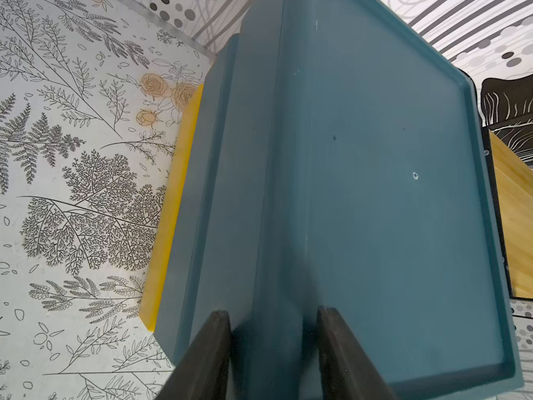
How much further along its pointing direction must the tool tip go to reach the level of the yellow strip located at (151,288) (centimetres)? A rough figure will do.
11 cm
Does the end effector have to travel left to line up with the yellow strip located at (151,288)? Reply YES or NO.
YES
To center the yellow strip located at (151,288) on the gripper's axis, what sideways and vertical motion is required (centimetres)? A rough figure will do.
11 cm left and 11 cm down
